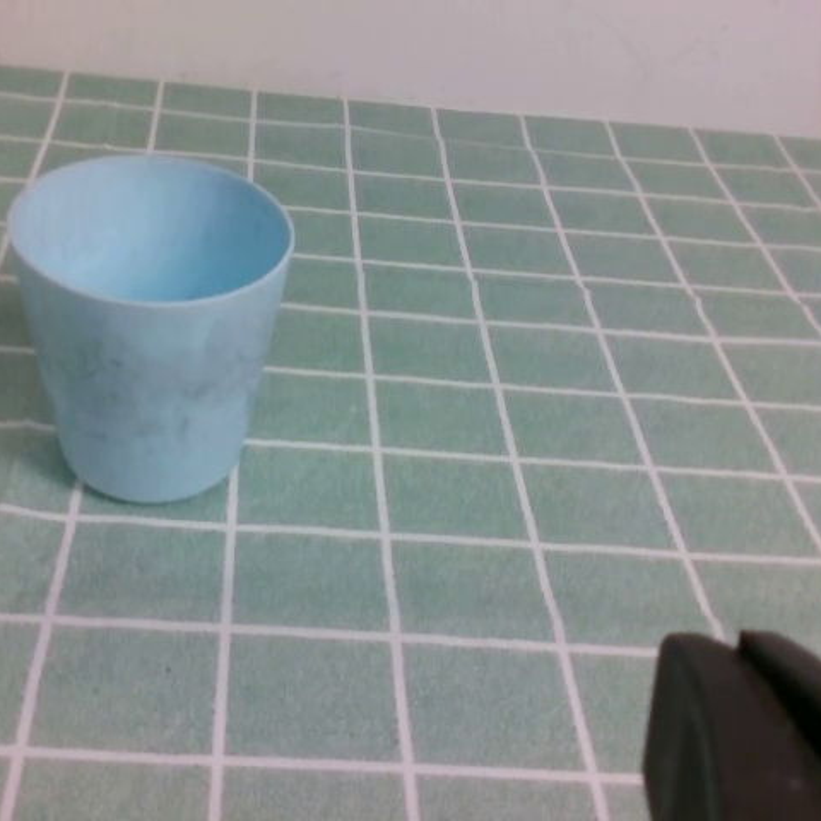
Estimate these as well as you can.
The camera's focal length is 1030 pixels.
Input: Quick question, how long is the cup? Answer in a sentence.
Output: In the real world, the longest dimension of the cup is about 107 millimeters.
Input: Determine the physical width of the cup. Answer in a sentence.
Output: Width-wise, the cup comes in at 72 millimeters.
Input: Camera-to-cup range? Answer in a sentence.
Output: The cup lies at roughly 270 millimeters from the camera.
